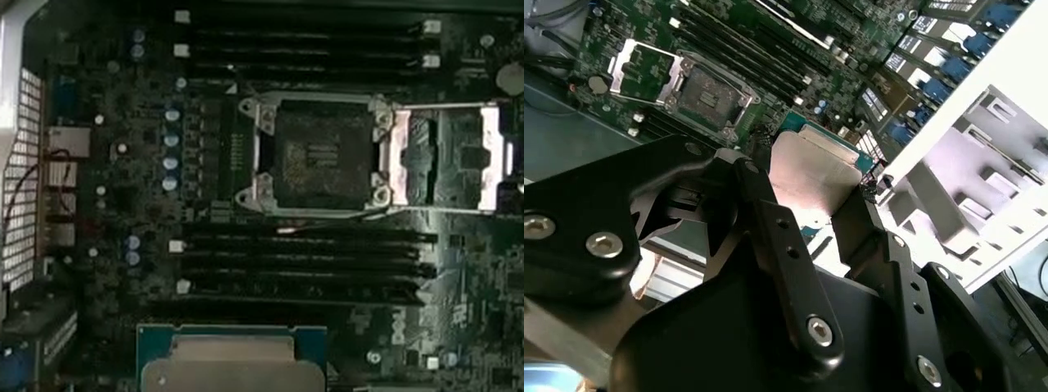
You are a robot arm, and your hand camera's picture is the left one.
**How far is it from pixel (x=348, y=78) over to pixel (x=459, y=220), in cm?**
11.0 cm

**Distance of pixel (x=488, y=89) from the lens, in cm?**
41.1 cm

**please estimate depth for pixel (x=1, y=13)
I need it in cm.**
24.9 cm

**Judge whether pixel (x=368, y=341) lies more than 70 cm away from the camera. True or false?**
false

